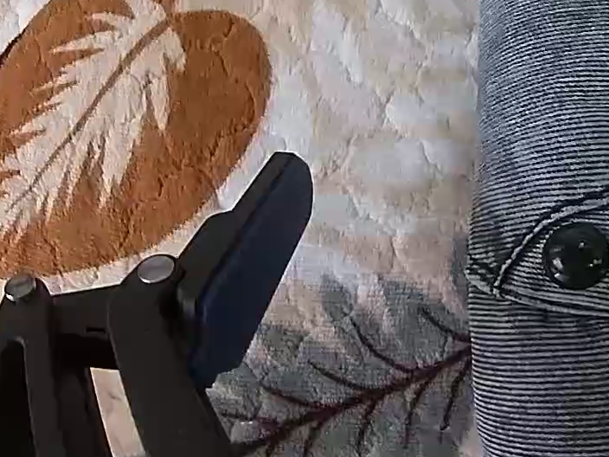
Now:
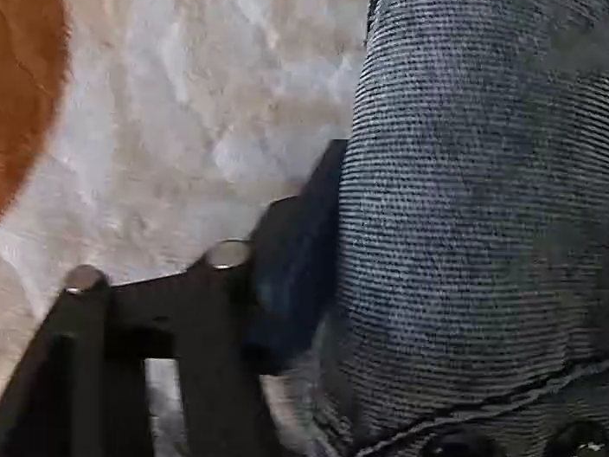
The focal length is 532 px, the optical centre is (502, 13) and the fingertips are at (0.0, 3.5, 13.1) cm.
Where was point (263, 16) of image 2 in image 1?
[408, 19]
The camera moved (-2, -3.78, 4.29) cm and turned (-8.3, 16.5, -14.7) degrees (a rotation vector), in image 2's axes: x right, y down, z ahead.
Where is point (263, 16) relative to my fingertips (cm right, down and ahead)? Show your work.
In image 1: (408, 19)
Lens distortion: noticeable, but triangulation still works here
With the camera's turn undone = (408, 19) rotated by (8.3, -16.5, 14.7) degrees = (248, -110)
Parallax in y = -110 − 16 = -126 px
Pixels from centre = -110 − 13 = -123 px
Depth = (focal length × move down − pixels from centre × move ahead) / parallax = (532 × (-3.78) − (-123) × 4.29) / (-126) = (-2010.96 − (-527.67)) / (-126) = -1483.29 / (-126) = 11.8 cm
Right of the camera ≈ -5.7 cm
Down from the camera ≈ 0.1 cm
From the fingertips = (right, down, depth) − fingertips = (-5.7, 0.1, 11.8) − (0.0, 3.5, 13.1) = (-5.7, -3.4, -1.3) cm
Would closing now pinch that exact spot? no
